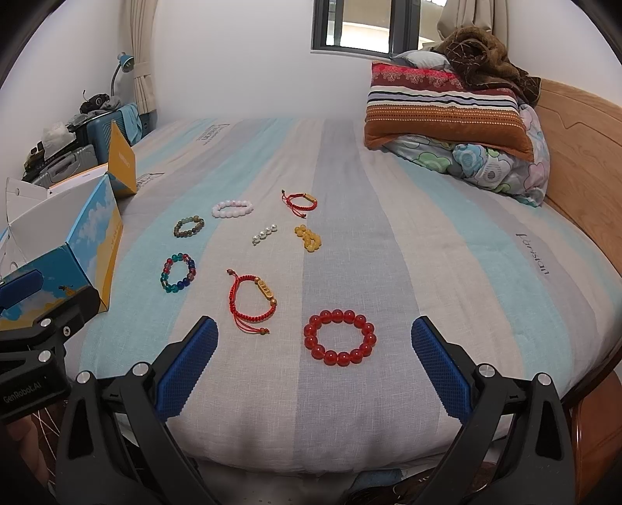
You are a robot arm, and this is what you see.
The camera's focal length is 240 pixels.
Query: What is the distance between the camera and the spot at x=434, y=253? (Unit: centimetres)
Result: 36.3
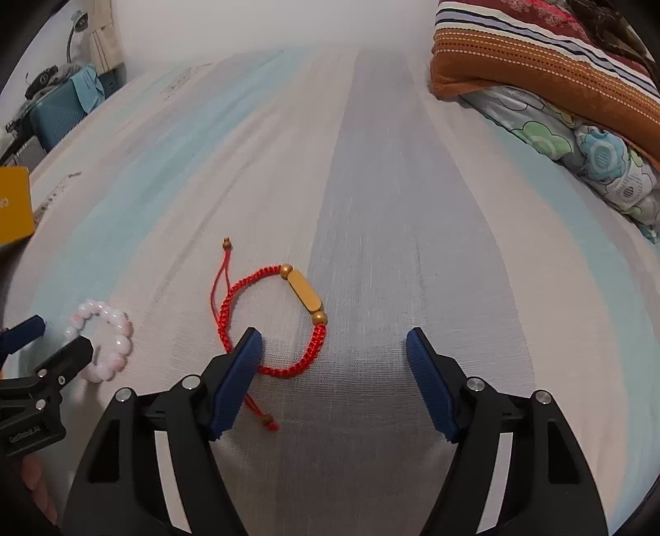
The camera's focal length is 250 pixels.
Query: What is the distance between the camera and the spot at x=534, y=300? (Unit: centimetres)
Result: 15.1
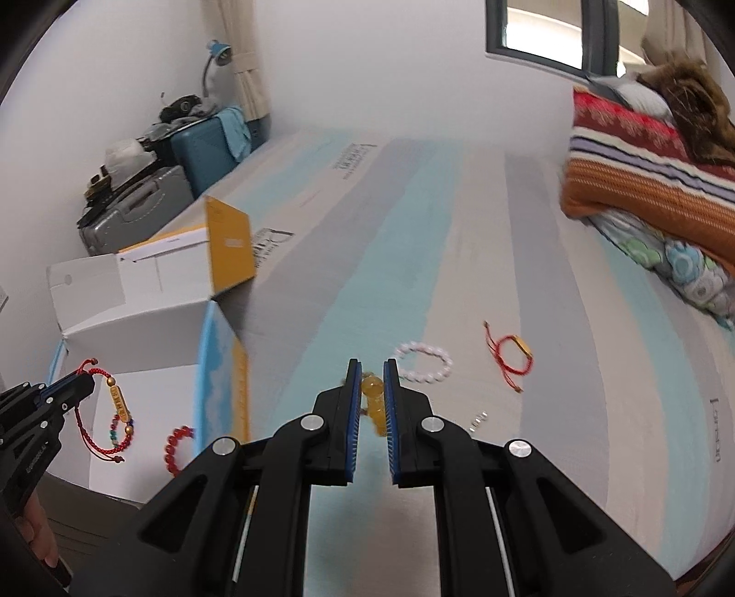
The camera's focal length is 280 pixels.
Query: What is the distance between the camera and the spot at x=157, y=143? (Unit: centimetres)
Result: 70.9
